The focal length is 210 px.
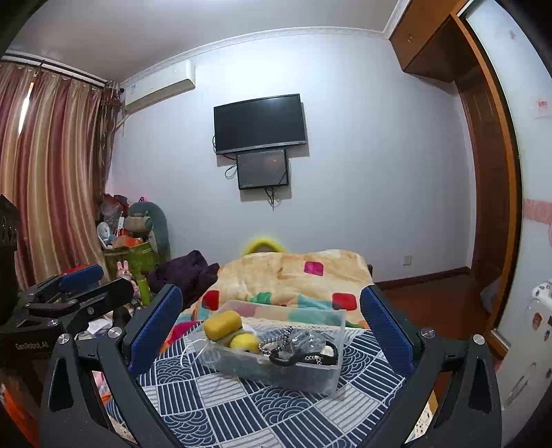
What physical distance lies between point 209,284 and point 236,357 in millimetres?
639

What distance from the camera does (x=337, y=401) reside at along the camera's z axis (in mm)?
228

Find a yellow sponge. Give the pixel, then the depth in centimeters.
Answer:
(223, 324), 30.9 centimeters

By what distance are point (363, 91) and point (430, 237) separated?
1.427 m

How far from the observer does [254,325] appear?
0.465 metres

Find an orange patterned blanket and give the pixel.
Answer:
(293,276)

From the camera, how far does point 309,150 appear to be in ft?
5.176

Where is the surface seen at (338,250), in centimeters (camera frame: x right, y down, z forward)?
(34.5, 10.6, 102.6)

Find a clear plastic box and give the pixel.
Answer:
(331, 374)

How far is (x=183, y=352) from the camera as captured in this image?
35.7 centimetres

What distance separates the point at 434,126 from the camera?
1.353 metres

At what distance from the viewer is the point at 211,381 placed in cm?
28.8

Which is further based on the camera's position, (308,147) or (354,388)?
(308,147)

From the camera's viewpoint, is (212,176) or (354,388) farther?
(212,176)

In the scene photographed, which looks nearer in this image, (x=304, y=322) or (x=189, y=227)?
(x=304, y=322)

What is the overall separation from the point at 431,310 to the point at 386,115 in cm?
162.1

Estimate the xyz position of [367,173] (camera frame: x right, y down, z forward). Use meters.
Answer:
(0.785, -0.446, 1.543)

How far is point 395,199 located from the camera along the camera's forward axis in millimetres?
1545

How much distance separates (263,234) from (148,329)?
167.3 centimetres

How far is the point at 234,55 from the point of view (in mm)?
1492

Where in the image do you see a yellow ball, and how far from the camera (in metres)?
(244, 343), 0.292 metres
